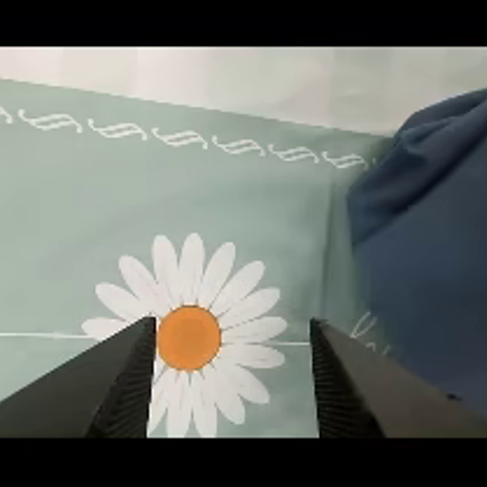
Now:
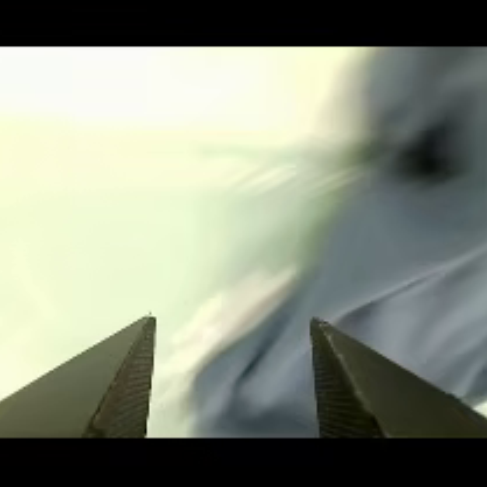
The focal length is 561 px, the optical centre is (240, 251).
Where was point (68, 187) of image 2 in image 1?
out of view
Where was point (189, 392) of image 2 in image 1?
hidden
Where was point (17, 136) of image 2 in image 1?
out of view
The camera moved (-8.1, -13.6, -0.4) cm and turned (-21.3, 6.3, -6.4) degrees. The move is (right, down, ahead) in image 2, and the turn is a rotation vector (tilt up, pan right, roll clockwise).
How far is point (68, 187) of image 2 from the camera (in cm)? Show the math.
Match in image 1: out of view, so can't triangulate
Depth by eye ≈ 23.4 cm
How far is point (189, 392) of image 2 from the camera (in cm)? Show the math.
Match in image 1: hidden, so can't triangulate
Depth by eye ≈ 30.7 cm
